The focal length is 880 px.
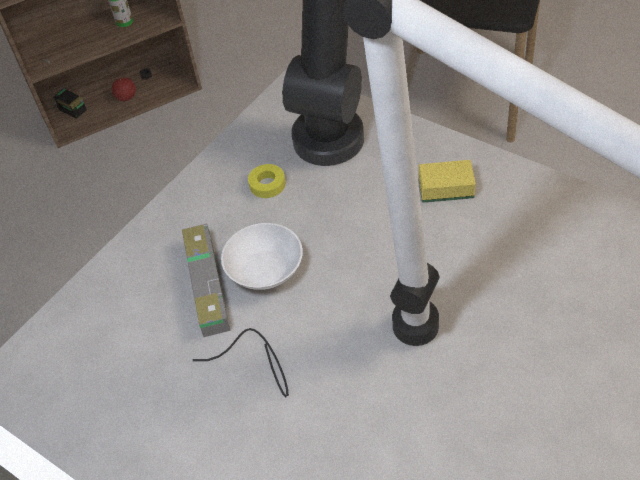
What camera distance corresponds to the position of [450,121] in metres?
2.927

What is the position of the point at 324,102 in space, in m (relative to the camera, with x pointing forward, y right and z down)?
(1.458, 0.007, -0.227)

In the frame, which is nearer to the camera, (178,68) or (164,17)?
(164,17)

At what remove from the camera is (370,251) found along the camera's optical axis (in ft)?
4.687

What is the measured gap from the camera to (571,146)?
9.200 feet

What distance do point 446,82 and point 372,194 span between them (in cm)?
164.9

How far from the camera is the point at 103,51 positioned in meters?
2.860

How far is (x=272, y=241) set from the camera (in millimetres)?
1443

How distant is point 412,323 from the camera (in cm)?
128.5

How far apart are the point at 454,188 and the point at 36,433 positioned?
751mm

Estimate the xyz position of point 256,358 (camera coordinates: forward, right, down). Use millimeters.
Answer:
(1320, -95, 177)

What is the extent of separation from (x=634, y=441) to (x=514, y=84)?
23.48 inches

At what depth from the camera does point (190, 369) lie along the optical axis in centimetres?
131.8

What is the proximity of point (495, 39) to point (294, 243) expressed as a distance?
6.602 feet

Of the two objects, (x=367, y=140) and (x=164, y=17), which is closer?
(x=367, y=140)

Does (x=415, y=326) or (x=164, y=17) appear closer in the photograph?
(x=415, y=326)

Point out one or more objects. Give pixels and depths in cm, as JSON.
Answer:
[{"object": "box", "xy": [205, 281], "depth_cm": 137.6}, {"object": "sponge", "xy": [446, 181], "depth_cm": 146.0}]

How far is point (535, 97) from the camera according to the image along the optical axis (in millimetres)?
818
